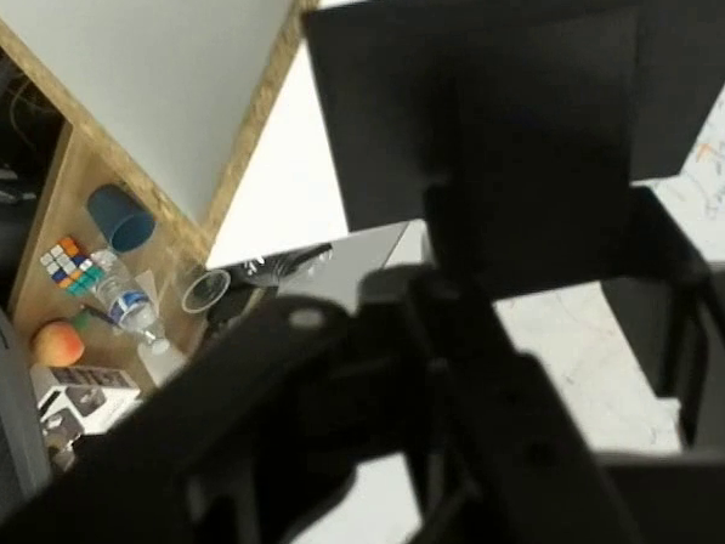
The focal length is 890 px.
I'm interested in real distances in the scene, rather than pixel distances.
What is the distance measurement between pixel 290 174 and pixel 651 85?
260 millimetres

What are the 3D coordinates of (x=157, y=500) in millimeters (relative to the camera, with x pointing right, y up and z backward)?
(-20, -22, -90)

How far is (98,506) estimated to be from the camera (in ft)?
0.29

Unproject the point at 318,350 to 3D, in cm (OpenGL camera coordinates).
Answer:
(-0.6, -1.0, -11.5)

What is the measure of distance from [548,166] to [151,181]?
0.29 m

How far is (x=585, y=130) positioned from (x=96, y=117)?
0.34 meters

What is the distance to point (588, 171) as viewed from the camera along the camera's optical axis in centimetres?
14.6

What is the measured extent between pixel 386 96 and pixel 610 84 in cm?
3.4

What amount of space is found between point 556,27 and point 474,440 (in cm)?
6.5

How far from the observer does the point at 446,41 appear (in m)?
0.12

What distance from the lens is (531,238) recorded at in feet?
0.51

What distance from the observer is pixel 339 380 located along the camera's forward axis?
0.12 meters

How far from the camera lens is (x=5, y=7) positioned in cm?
47.5

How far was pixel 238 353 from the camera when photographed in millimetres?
114

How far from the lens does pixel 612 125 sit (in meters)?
0.14

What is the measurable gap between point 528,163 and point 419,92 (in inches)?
0.91

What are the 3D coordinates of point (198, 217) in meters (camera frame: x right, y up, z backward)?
(-0.071, 0.024, -0.394)

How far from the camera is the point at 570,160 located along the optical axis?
14.4cm
